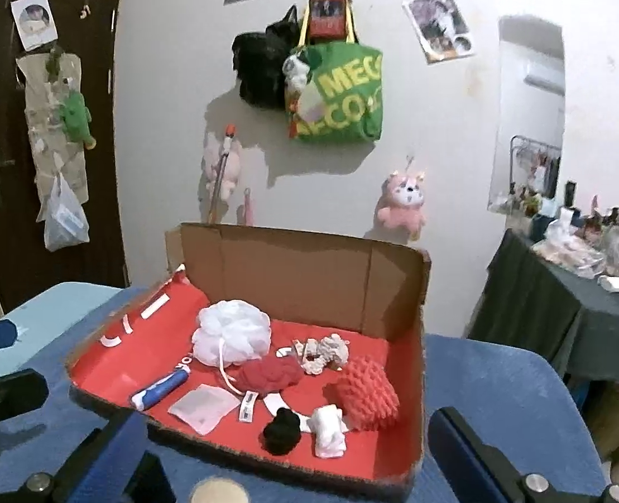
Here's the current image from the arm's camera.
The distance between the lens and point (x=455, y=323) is 139 cm.
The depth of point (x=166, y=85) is 137 cm.
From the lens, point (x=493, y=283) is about 124 cm away.
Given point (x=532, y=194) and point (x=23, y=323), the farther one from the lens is point (x=532, y=194).
